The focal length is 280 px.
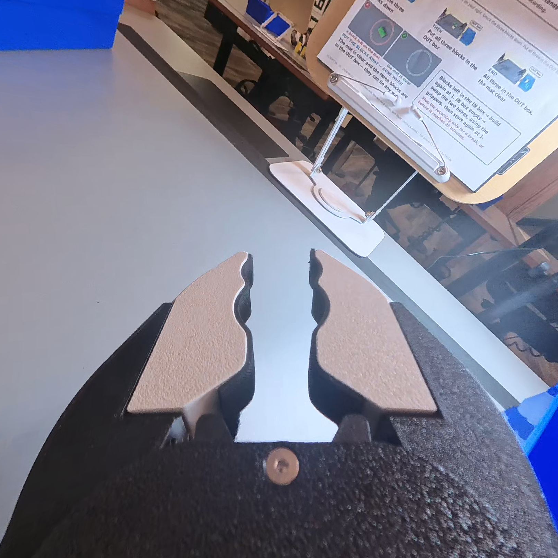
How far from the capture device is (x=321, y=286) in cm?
10.1

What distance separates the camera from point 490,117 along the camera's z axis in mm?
331

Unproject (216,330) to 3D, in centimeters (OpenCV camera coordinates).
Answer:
(-1.9, 1.5, 8.4)

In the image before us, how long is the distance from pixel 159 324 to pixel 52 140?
0.969 feet

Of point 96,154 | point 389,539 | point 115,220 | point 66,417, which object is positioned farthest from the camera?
point 96,154

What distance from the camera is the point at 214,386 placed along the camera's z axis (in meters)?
0.068

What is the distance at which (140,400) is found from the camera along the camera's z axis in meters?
0.066

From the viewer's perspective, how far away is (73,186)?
0.246 meters

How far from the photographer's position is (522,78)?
31.4cm

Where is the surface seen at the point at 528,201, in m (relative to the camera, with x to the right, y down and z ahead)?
(1.905, -0.603, 2.075)

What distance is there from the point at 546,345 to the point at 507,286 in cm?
39.3

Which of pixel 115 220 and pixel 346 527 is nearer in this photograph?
pixel 346 527

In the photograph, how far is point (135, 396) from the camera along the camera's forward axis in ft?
0.219

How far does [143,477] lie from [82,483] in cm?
1.3

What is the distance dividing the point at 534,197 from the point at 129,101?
273.8 cm

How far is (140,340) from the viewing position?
0.081m

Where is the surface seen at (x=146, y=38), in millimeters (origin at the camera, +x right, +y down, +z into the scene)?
(-267, -489, 551)

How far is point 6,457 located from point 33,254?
125 millimetres

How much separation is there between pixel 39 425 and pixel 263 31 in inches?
89.53

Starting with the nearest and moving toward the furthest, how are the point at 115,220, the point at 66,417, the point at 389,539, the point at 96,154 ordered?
the point at 389,539
the point at 66,417
the point at 115,220
the point at 96,154

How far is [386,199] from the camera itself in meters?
2.063

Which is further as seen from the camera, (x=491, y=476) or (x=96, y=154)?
(x=96, y=154)

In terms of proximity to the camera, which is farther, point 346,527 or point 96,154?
point 96,154
